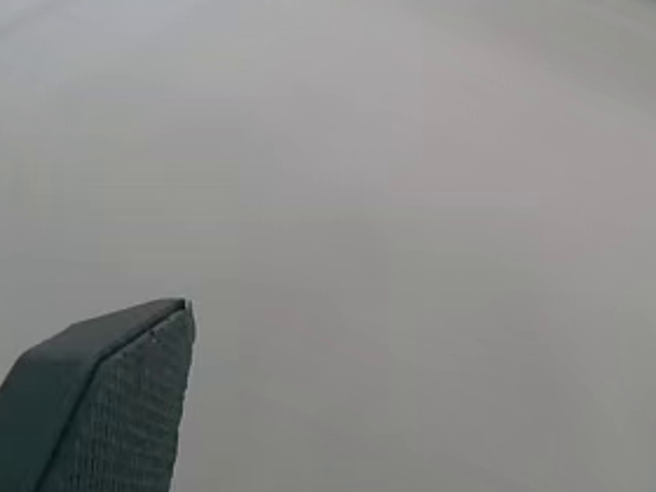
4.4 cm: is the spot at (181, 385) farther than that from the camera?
yes
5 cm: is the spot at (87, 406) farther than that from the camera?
yes
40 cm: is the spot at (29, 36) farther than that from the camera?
no
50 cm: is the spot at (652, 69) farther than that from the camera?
no
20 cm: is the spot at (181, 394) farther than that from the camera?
no
